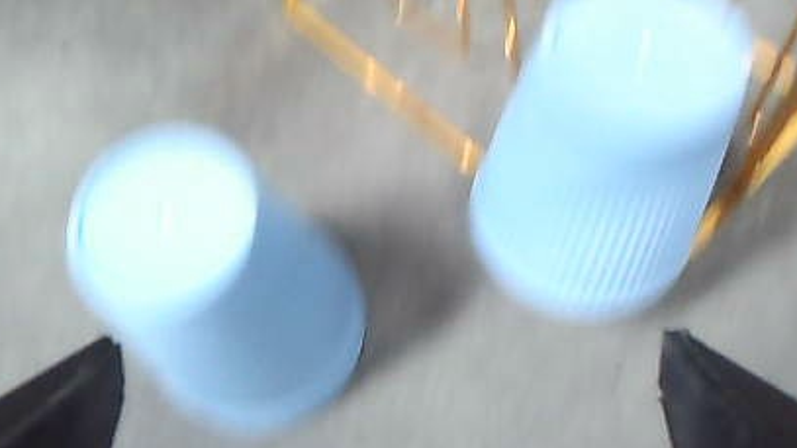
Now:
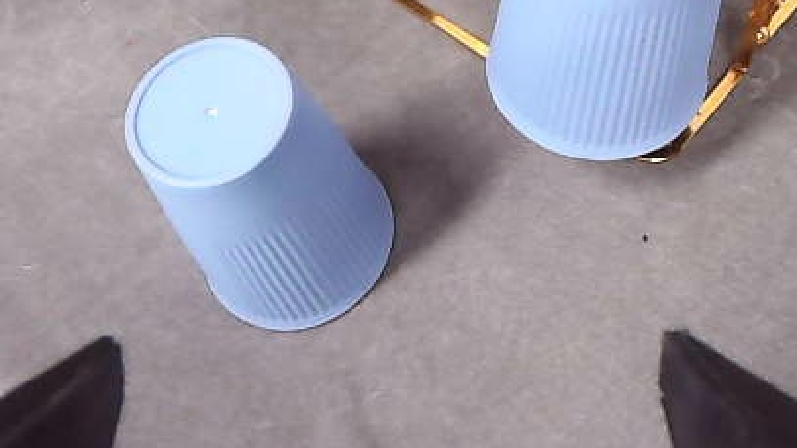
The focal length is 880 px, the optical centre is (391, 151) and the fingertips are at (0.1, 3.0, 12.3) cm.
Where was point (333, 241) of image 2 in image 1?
[297, 347]
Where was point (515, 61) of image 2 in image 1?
[501, 205]
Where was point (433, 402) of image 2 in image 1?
out of view
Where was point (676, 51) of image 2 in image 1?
[667, 230]
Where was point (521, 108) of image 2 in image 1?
[506, 244]
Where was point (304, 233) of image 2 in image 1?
[264, 341]
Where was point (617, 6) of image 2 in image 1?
[610, 190]
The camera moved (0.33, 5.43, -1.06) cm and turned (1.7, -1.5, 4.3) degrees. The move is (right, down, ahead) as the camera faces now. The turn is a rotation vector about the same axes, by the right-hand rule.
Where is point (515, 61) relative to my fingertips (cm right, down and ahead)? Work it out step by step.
Same point in image 1: (501, 205)
Lens distortion: small
With the camera's turn undone = (501, 205) rotated by (-1.7, 1.5, -4.3) degrees = (529, 222)
Disparity in y = 222 - 61 = 161 px
Pixels from centre = 222 - 151 = 71 px
Depth = (focal length * move down - pixels from centre * move ahead) / disparity = (880 * 5.43 - 71 * (-1.06)) / 161 = (4778.4 - (-75.26)) / 161 = 4853.66 / 161 = 30.1 cm
Right of the camera = (x - centre x) * depth / focal length = (515 - 391) * 30.1 / 880 = 4.2 cm
Down from the camera = (y - centre y) * depth / focal length = (61 - 151) * 30.1 / 880 = -3.1 cm
Offset = (right, down, depth) - fingertips = (4.2, -3.1, 30.1) - (0.1, 3.0, 12.3) = (4.1, -6.1, 17.8) cm
If I closed now, would that point be between the fingertips? no
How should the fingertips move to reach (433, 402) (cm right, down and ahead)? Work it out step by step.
Same point in image 1: out of view, so can't triangulate
Estimated depth ≈ 33.3 cm
Right of the camera = (x - centre x) * depth / focal length = (433 - 391) * 33.3 / 880 = 1.6 cm
Down from the camera = (y - centre y) * depth / focal length = (402 - 151) * 33.3 / 880 = 9.5 cm
Offset = (right, down, depth) - fingertips = (1.6, 9.5, 33.3) - (0.1, 3.0, 12.3) = (1.5, 6.5, 21.0) cm
If I closed now, would that point be between the fingertips? no
